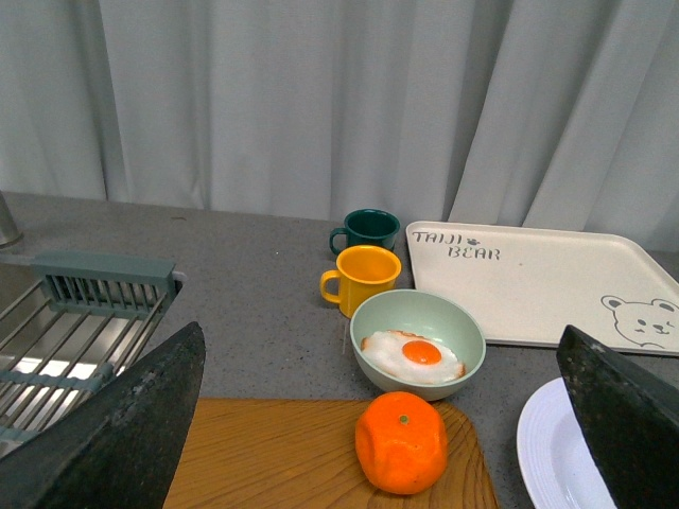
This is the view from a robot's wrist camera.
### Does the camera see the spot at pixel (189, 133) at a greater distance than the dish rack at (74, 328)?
Yep.

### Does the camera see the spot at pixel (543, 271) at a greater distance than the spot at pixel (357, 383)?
Yep.

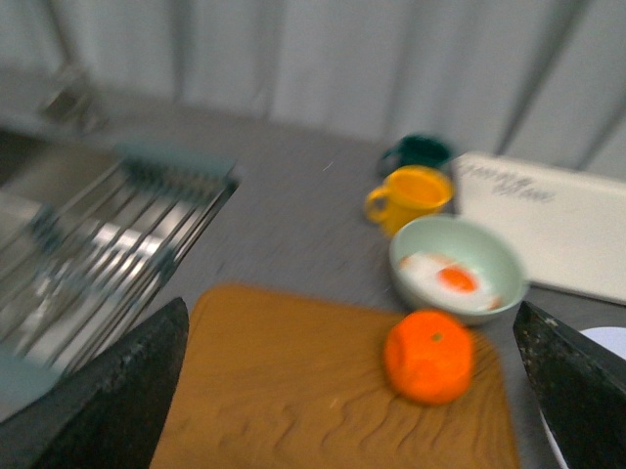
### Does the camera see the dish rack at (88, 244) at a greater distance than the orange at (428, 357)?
Yep.

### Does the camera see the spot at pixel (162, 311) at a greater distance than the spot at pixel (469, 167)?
Nope.

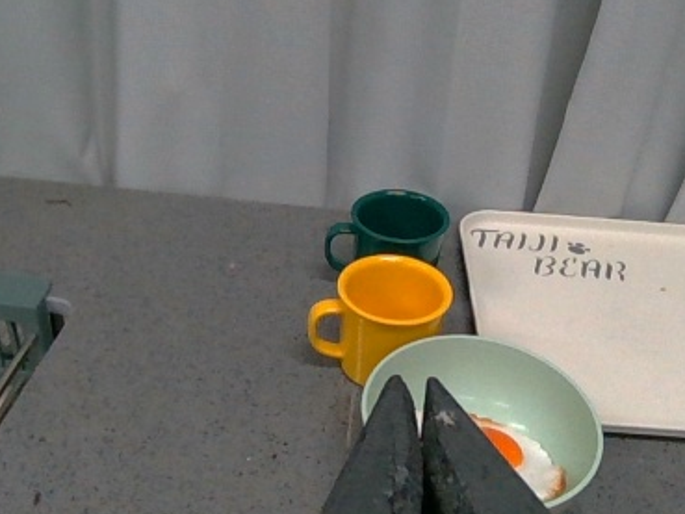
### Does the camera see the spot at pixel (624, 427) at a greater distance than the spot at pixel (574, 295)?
Nope.

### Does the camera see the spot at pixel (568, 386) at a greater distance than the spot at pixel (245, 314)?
Nope.

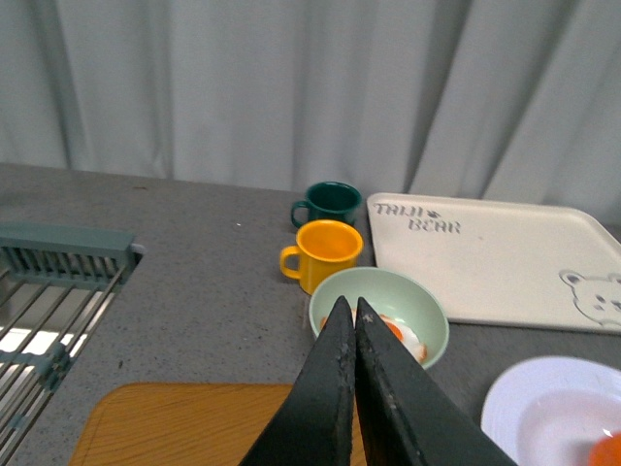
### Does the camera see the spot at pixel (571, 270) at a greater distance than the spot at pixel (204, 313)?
Yep.

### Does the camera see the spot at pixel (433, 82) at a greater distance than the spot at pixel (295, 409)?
Yep.

